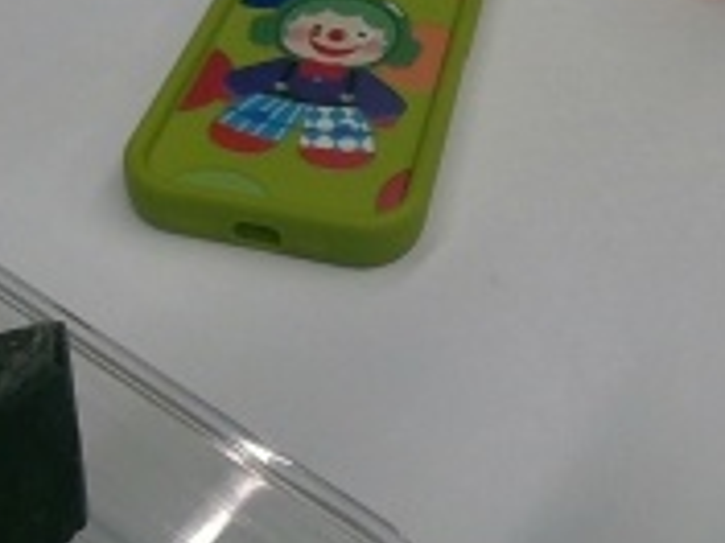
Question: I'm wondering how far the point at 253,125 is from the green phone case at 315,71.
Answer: 2.7 centimeters

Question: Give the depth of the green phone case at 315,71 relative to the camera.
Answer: 24.6 centimeters

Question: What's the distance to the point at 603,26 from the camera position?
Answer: 28.1 centimeters

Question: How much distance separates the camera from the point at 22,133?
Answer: 24.7 centimeters

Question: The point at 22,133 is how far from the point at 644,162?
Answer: 16.8 centimeters

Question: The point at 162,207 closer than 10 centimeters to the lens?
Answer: no

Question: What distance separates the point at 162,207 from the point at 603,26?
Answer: 15.2 centimeters

